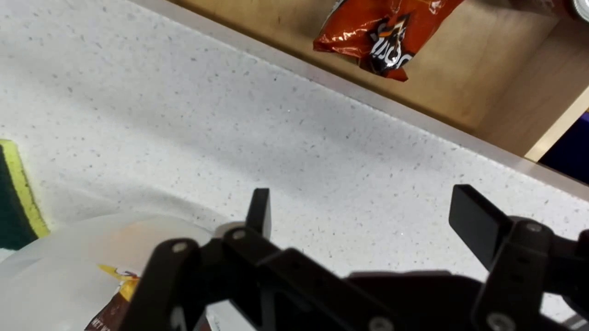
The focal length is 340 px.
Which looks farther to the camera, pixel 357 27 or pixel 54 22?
pixel 357 27

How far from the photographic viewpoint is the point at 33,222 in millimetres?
291

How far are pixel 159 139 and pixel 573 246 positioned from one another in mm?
236

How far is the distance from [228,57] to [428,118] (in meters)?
0.143

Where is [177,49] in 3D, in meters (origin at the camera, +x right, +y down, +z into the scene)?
(-0.075, -0.069, 0.208)

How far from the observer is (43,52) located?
0.221 metres

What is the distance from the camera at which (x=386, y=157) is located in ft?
0.742

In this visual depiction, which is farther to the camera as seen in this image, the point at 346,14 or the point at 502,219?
the point at 346,14

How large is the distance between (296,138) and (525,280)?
16.4 cm

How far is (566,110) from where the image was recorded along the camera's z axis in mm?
257

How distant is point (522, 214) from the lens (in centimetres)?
23.4

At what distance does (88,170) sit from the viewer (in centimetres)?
26.7

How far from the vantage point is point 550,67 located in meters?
0.292

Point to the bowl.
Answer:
(55, 257)

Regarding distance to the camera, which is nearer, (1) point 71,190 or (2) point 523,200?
(2) point 523,200

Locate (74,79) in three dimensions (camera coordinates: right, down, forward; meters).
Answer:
(-0.152, -0.056, 0.228)

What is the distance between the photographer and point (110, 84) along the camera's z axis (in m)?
0.227

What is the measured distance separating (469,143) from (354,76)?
0.522ft
